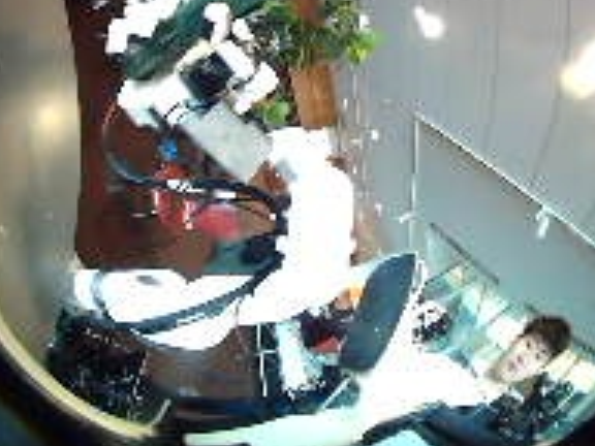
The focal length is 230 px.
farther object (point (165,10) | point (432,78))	Point (432,78).
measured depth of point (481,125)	1.62 m.
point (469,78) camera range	1.46 m.
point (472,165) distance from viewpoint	1.98 m.
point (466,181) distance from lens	2.18 m.
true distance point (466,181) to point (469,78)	1.10 m.
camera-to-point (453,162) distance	2.24 m.
